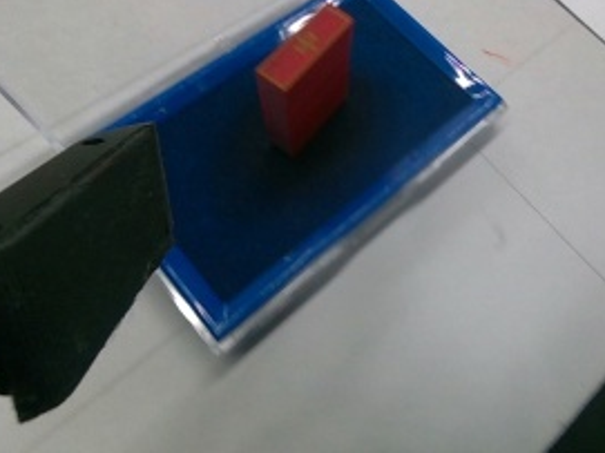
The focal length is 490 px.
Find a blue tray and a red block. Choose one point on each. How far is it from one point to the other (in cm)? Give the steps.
Blue tray: pixel (269, 206), depth ~ 16.2 cm
Red block: pixel (302, 72), depth ~ 13.6 cm
Offset in the image plane ~ 4.1 cm
Depth offset = 16.2 - 13.6 = 2.6 cm
Distance = sqrt(offset in the image plane**2 + depth offset**2) = sqrt(4.1**2 + 2.6**2) = 4.9 cm
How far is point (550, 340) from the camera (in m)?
0.170
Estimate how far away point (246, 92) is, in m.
0.178
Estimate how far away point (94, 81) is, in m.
0.189
